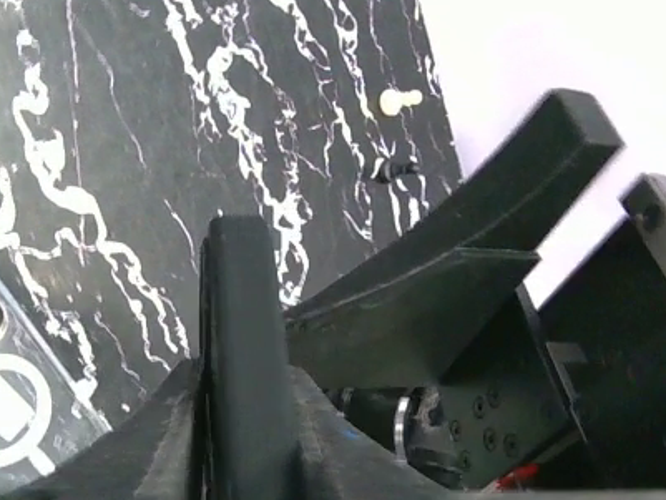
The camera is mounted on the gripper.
The range from the camera to pixel x=430, y=78 is 62.3 cm.
The 3D distance between pixel x=244, y=63 and pixel x=430, y=78 comes to 23.4 cm.
In terms of distance to the camera, between pixel x=349, y=377 and pixel x=293, y=147 the larger belongs to pixel x=293, y=147.
The distance between the lens and pixel x=173, y=329 is 39.4 cm.
Pixel x=75, y=0 is at a depth of 34.7 cm.
The distance from the camera to pixel x=318, y=19 is 50.2 cm.
